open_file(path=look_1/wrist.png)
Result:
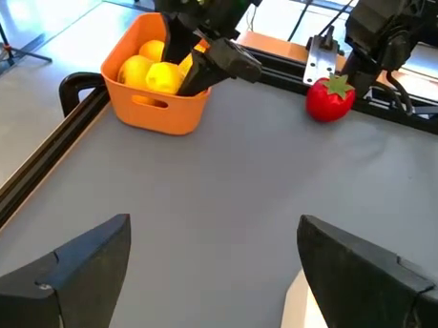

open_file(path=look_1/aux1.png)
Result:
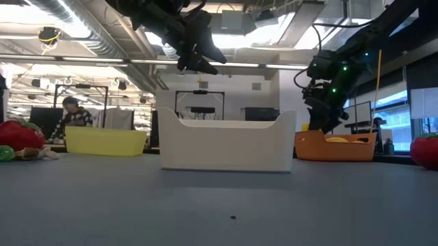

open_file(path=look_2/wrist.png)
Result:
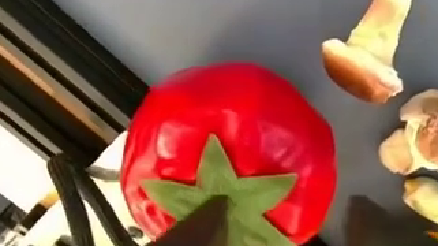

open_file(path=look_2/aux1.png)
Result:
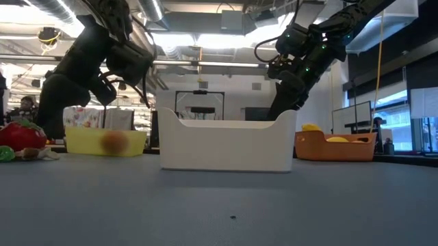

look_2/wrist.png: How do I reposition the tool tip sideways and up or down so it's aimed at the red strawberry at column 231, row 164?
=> left 0.012 m / up 0.007 m
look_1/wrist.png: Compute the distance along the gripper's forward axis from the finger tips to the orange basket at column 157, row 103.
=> about 0.306 m
